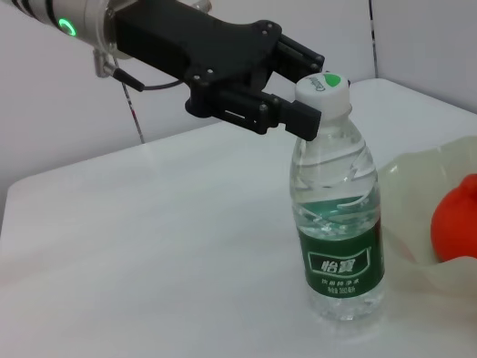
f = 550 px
How long does the bottle measure from end to end? Tell me briefly. Answer: I'd say 18.0 centimetres.
Estimate the bottle's real width, not how big it looks in the image. Tell me briefly. Answer: Around 6.0 centimetres, I'd say.
At what distance from the camera does the bottle appear? Tell me briefly. Answer: Close to 38.0 centimetres.
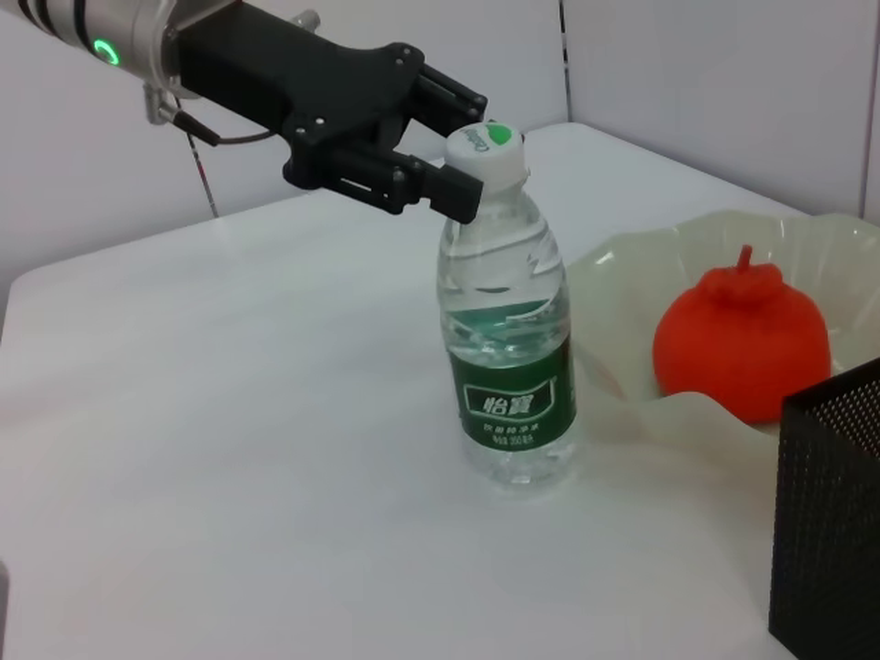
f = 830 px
At what distance from the camera does the bottle appear? Tell me briefly. Answer: Close to 37.6 centimetres.
